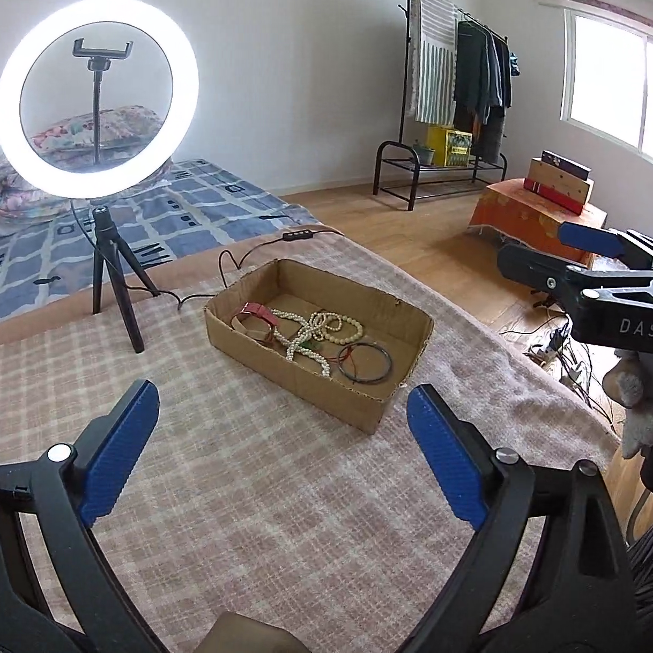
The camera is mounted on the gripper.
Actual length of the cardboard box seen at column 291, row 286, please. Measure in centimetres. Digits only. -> 26.3
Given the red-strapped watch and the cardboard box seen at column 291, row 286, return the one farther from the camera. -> cardboard box
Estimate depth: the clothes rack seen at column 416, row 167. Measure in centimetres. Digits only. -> 168.1
